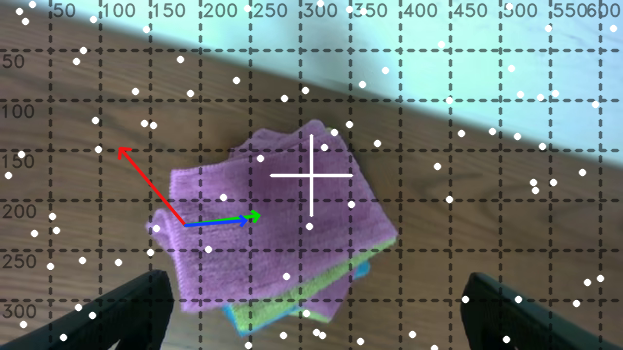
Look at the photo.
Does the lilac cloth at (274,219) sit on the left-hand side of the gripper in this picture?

Yes

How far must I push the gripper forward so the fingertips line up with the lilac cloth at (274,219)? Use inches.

5.2 in

